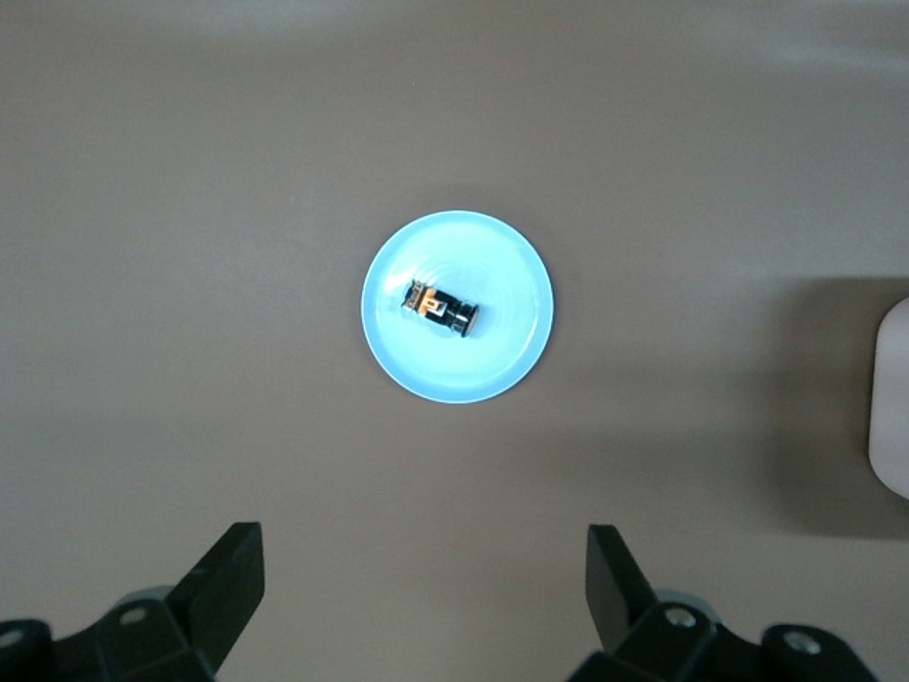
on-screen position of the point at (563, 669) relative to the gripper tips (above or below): below
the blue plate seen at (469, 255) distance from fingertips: 41cm
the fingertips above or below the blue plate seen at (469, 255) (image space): below
